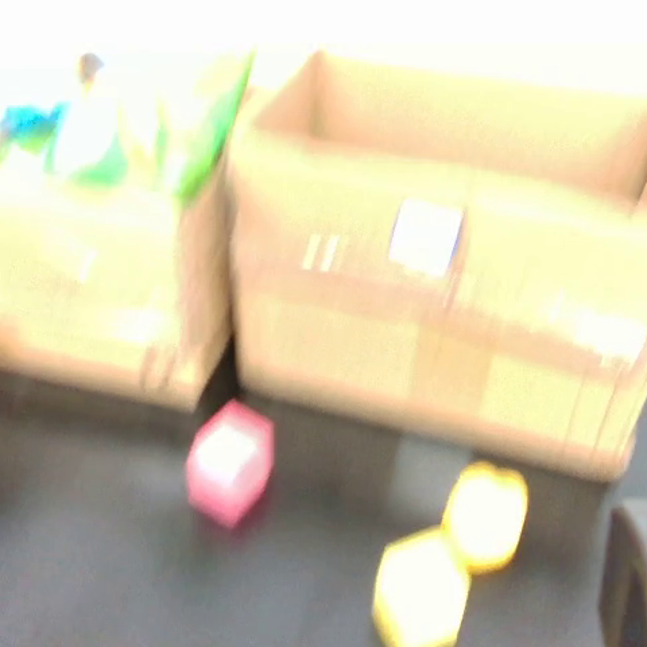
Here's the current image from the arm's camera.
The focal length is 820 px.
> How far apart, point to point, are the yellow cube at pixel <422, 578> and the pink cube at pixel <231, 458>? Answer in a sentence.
It's about 14.0 cm.
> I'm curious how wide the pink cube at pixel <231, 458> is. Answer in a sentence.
I'd estimate 5.5 cm.
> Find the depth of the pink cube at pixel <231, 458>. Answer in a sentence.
It's about 50.9 cm away.
